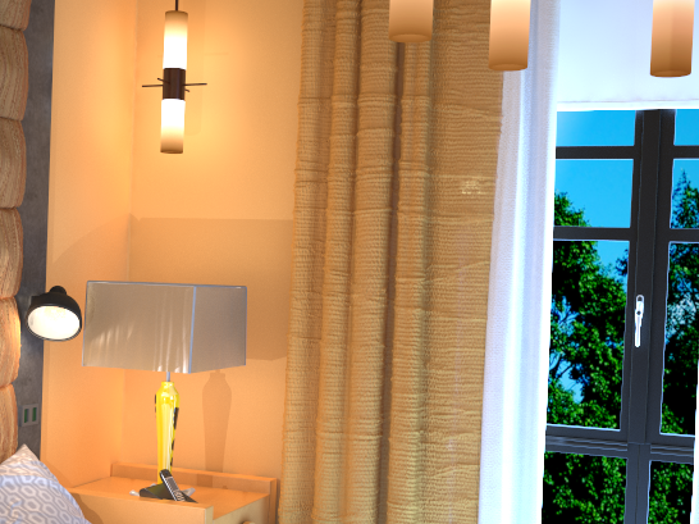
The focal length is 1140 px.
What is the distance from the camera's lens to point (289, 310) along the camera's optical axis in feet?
13.7

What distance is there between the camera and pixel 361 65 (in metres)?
4.12

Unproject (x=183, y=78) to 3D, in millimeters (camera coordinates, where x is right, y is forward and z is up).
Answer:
(-633, 4329, 698)

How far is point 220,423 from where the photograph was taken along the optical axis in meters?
4.46

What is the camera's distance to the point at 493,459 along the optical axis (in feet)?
13.1

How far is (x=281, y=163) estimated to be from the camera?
442cm

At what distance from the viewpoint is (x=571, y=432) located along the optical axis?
4320mm

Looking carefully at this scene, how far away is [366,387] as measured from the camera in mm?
4061

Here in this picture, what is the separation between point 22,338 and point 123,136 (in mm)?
1103

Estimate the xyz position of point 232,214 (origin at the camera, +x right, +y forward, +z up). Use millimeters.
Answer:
(-463, 4476, 187)

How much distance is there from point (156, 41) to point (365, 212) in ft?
3.99

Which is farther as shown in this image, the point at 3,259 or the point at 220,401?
the point at 220,401

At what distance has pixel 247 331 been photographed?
4.44 m

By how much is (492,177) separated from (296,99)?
0.87m

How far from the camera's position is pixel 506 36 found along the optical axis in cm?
257

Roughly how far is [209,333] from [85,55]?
47.1 inches

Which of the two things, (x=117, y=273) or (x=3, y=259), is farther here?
(x=117, y=273)

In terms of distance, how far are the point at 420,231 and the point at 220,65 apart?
111cm

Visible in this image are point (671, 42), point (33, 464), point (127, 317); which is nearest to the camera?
point (671, 42)

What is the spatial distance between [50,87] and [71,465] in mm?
1409

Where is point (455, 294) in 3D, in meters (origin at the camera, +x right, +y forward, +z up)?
(0.37, 4.06, -0.11)

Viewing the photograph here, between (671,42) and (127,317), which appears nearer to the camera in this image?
(671,42)

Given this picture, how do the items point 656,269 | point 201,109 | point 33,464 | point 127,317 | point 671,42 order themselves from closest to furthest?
point 671,42
point 33,464
point 127,317
point 656,269
point 201,109
